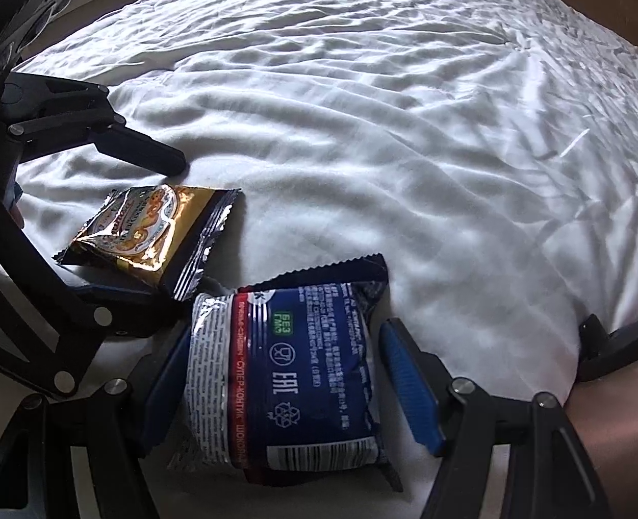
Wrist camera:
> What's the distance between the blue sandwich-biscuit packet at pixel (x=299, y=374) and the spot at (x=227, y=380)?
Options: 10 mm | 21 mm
21 mm
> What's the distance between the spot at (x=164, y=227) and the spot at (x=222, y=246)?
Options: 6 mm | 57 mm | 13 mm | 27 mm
27 mm
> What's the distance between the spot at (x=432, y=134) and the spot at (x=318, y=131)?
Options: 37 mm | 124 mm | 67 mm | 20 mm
67 mm
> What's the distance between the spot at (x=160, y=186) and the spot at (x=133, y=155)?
27 mm.
